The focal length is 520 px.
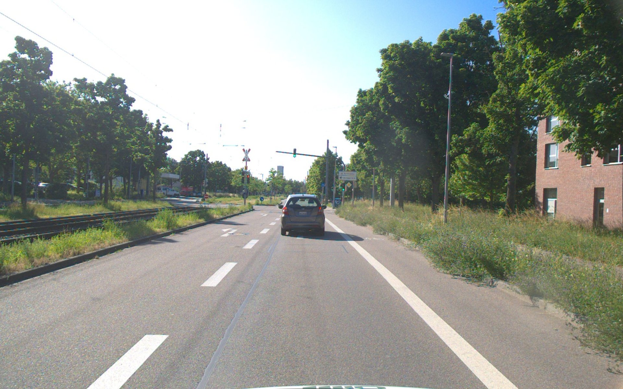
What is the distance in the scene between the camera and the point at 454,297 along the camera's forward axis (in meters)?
7.99

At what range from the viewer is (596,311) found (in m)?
5.20

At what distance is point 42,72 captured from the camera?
88.7 feet

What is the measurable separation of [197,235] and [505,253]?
11.8 metres

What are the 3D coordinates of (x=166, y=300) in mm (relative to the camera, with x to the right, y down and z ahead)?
(-2120, 1479, 7423)

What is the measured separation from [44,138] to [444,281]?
922 inches

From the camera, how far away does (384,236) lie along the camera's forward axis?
19.6 meters

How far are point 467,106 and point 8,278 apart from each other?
2758cm

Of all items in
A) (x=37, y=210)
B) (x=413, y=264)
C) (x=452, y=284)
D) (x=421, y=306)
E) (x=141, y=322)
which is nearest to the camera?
(x=141, y=322)

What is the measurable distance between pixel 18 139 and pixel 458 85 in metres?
24.2

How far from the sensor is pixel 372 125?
3540 cm

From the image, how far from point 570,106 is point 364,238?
897 cm

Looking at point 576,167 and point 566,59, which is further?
point 576,167

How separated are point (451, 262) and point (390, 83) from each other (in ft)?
72.8

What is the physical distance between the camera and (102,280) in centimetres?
872

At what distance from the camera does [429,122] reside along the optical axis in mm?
32582

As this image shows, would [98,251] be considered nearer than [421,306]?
No

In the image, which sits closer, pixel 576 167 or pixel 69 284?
pixel 69 284

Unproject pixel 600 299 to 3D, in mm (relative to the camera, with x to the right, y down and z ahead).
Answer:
(3201, 1165, 5901)

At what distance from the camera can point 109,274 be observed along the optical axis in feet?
31.4

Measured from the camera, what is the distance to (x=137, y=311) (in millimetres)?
6716

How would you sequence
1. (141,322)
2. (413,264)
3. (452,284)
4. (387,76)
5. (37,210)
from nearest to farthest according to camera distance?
(141,322) → (452,284) → (413,264) → (37,210) → (387,76)

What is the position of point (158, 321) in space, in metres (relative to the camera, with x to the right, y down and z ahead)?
(-1.83, 1.44, 6.08)
